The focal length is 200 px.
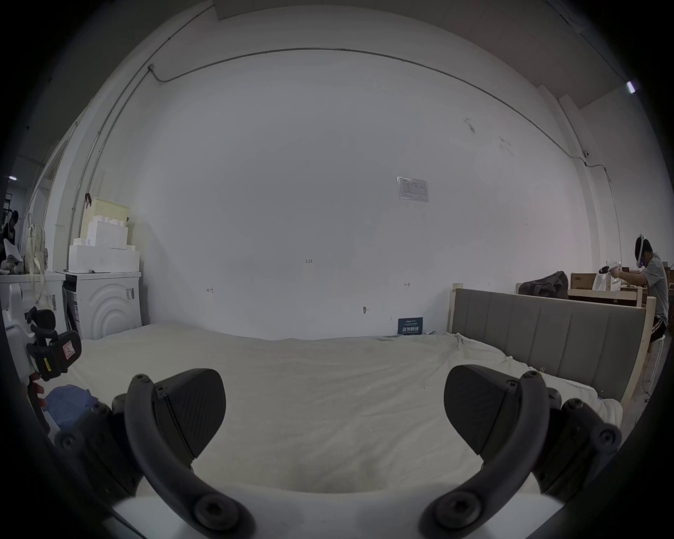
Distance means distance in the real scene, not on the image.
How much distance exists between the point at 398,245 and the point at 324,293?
1.791 feet

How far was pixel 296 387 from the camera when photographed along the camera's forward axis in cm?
58.2

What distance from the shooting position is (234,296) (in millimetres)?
1117

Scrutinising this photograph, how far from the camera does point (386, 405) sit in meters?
0.489

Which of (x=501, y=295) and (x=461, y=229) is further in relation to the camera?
(x=461, y=229)

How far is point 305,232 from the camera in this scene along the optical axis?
115.8 cm

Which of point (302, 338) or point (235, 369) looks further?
point (302, 338)

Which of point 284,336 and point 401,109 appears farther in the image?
point 401,109

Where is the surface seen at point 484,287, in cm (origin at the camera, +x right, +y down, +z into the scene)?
(114.1, 13.3, 126.7)

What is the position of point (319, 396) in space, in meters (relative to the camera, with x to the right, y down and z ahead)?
(-0.054, 0.392, 0.537)

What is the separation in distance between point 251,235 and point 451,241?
1320 mm

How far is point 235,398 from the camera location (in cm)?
46.9

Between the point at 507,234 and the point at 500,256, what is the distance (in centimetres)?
23.6

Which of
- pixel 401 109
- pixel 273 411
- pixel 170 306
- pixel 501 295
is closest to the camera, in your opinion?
pixel 273 411

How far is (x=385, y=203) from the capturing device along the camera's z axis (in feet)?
3.948

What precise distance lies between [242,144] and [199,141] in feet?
1.368

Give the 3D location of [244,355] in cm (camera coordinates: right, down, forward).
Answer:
(-42.2, 39.0, 79.8)

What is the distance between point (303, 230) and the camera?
45.55 inches

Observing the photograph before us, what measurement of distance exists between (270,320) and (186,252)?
2.430ft

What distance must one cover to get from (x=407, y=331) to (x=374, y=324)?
23.5 centimetres

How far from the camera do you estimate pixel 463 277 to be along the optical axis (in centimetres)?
124.8

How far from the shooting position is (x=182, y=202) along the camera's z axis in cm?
108.2

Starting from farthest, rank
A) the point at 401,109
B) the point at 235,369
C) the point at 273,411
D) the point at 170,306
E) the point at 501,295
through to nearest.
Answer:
1. the point at 401,109
2. the point at 170,306
3. the point at 501,295
4. the point at 235,369
5. the point at 273,411
